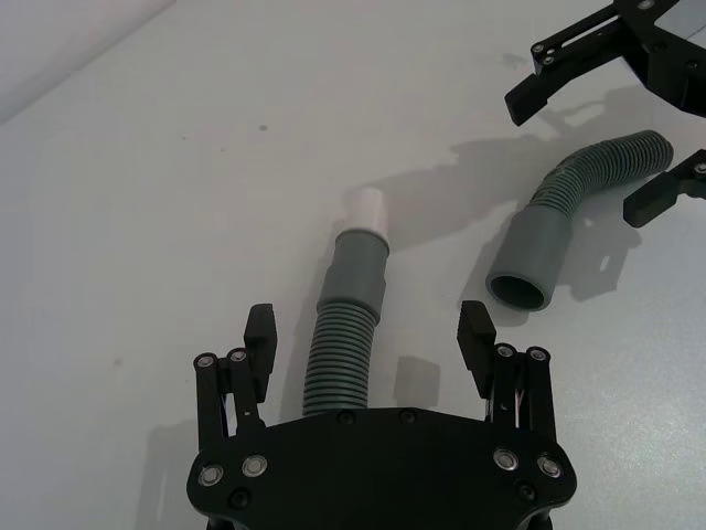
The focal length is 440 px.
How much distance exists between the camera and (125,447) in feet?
0.42

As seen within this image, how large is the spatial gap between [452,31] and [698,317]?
23.7 cm

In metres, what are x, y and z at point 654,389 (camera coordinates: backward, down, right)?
(-0.158, 0.045, 0.112)

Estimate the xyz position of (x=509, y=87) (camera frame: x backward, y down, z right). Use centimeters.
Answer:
(-26.6, -11.0, 9.7)

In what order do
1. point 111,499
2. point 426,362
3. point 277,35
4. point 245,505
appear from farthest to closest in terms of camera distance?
point 277,35 → point 426,362 → point 111,499 → point 245,505

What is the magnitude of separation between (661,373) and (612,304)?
3.2cm

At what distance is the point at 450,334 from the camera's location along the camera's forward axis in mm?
164

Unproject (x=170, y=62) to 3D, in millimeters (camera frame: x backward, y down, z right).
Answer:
(-266, -126, -112)

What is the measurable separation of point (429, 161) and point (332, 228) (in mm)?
70

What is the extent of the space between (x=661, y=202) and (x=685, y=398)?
0.240 ft

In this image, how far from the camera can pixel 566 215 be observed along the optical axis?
17.2 cm

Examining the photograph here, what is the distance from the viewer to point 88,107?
231mm

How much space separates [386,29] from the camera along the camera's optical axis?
310 mm

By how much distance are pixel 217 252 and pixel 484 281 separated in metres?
0.11

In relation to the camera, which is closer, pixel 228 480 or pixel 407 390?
pixel 228 480

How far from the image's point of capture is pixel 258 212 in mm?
194

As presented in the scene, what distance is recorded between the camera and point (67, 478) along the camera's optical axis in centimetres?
12.2

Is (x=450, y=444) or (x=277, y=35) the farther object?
(x=277, y=35)

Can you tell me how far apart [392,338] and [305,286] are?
0.130ft

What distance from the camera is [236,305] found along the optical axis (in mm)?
162

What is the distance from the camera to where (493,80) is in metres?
0.27

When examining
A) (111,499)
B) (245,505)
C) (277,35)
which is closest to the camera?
(245,505)
